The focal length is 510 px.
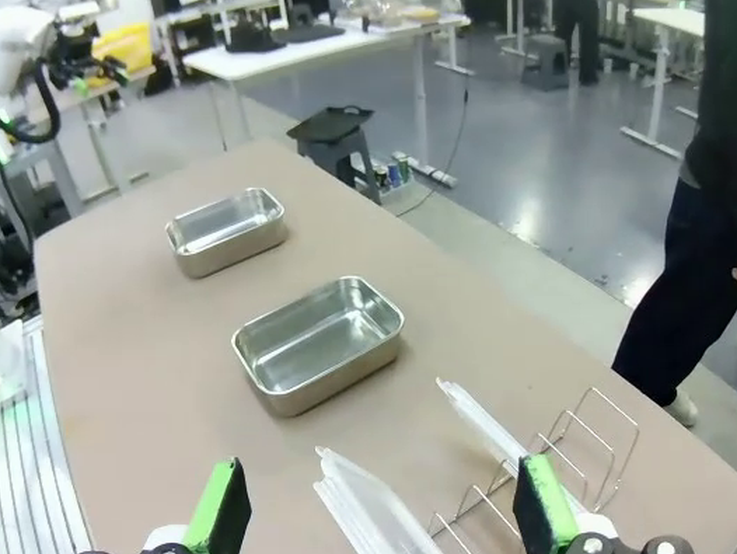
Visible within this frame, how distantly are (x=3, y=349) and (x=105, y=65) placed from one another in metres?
0.588

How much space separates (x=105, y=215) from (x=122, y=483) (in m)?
0.673

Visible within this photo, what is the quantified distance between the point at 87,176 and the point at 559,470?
3.680 m

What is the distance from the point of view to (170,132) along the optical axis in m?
3.710

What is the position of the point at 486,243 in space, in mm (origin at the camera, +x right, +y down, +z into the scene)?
(541, -157, 2277)

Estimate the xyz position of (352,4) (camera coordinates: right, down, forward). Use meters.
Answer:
(-0.056, -1.127, 1.895)

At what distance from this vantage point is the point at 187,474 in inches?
19.65

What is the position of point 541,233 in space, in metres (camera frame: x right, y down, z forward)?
(0.807, -0.209, 2.273)

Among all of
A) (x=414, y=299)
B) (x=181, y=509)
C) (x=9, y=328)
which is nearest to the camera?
(x=181, y=509)

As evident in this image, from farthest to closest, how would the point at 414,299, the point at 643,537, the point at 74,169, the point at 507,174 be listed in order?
1. the point at 74,169
2. the point at 507,174
3. the point at 414,299
4. the point at 643,537

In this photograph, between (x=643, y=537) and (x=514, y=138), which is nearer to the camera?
(x=643, y=537)

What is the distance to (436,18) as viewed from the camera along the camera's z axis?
1.894 m

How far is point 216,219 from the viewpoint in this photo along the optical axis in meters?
0.861

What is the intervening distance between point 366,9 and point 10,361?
5.733 ft

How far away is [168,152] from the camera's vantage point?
3.376m

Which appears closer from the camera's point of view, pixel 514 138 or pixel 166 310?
pixel 166 310

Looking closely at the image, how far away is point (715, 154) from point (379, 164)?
2162mm

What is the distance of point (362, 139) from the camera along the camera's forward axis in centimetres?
241.6

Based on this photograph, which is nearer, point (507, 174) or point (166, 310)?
point (166, 310)

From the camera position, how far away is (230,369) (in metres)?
0.614

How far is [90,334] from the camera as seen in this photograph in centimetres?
69.0

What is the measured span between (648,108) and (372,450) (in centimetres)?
395.0

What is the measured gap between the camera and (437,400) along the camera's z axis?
0.552 meters
